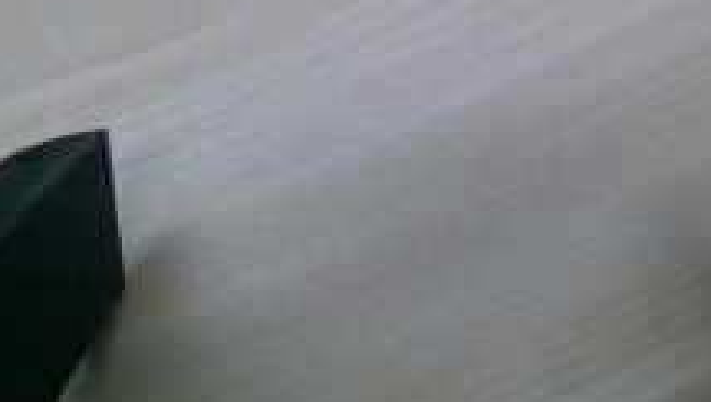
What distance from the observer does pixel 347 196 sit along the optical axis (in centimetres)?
10.8

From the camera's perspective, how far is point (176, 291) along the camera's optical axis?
10.4 centimetres

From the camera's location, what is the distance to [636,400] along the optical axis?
97 mm

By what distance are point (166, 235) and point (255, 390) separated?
0.026m

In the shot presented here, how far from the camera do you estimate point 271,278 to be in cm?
10.4

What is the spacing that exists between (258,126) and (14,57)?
0.044 m

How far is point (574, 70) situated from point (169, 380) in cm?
7.7

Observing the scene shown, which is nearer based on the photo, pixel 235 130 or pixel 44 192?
pixel 44 192

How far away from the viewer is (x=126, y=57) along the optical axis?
117 millimetres

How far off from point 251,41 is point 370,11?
0.068 ft

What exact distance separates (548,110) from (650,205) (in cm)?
2.1

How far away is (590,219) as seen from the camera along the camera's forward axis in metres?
0.106

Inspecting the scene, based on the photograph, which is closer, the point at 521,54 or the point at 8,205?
the point at 8,205

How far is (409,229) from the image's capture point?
106 millimetres

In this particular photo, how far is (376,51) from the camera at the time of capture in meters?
0.117

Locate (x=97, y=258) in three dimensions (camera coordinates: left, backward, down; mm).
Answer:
(30, -86, 7)

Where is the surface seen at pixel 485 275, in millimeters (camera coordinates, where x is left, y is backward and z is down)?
(-19, -103, 10)

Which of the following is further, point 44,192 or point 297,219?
point 297,219

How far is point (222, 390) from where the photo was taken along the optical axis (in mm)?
99

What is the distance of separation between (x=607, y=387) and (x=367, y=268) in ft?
0.119

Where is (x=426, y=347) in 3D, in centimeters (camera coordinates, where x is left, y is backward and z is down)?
(-1.0, -10.0, 2.0)
